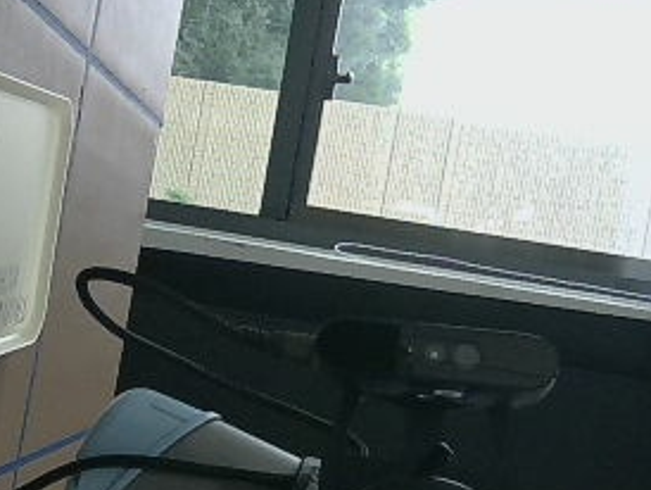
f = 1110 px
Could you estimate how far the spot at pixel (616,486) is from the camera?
about 222.1 centimeters
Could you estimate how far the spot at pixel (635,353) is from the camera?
about 224.8 centimeters
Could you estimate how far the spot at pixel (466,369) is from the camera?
about 44.9 centimeters
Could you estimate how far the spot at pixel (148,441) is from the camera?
about 56.3 centimeters
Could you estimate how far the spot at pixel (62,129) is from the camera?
about 97.8 centimeters
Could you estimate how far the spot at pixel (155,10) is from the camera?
about 130.3 centimeters
